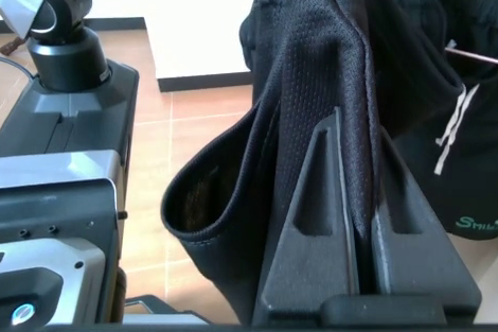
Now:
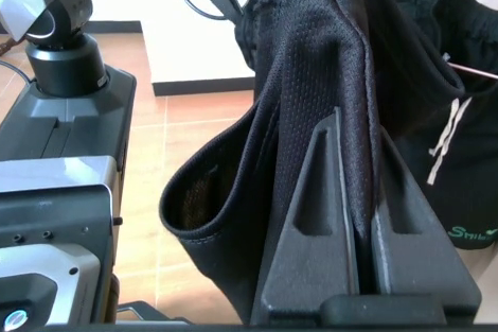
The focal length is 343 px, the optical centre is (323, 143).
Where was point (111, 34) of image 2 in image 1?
[116, 31]
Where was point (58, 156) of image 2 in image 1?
[62, 151]
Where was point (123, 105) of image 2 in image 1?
[126, 99]
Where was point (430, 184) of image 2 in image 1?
[437, 174]
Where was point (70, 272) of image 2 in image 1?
[76, 266]
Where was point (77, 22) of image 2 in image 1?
[78, 15]
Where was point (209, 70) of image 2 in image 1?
[213, 65]
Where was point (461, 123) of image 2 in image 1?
[468, 111]
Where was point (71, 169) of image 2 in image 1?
[75, 163]
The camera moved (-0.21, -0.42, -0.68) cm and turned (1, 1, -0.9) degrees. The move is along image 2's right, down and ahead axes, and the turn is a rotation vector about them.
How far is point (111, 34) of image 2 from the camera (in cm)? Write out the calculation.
Same point in image 1: (116, 31)
Lens distortion: small
With the camera's turn undone = (116, 31) rotated by (-1, -1, 0.9) degrees = (111, 33)
Parallax in y = 33 - 34 = -1 px, too small to triangulate
Depth by eye: about 206.3 cm
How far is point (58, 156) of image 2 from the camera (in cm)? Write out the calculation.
Same point in image 1: (62, 151)
Lens distortion: small
With the camera's turn undone = (62, 151) rotated by (-1, -1, 0.9) degrees = (52, 153)
Parallax in x = 52 - 58 = -6 px, too small to triangulate
Depth by eye: about 41.0 cm
